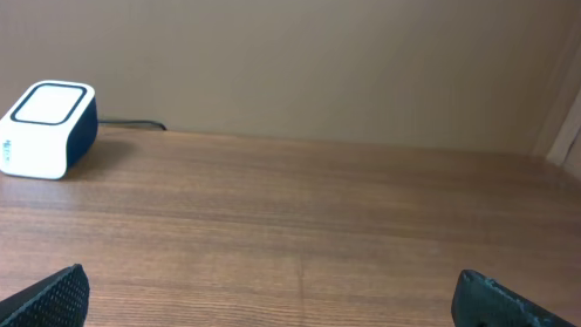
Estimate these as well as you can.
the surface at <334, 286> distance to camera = 359 mm.
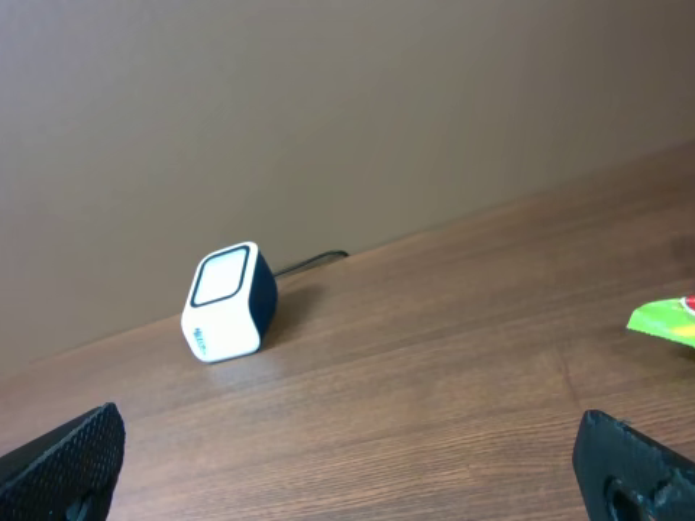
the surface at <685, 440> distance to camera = 255 mm.
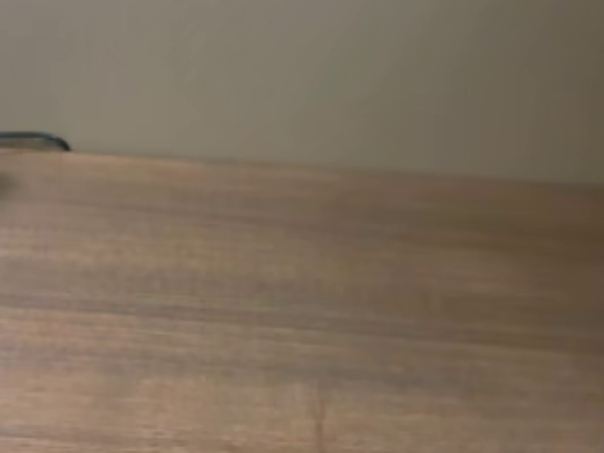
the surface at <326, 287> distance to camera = 473 mm.
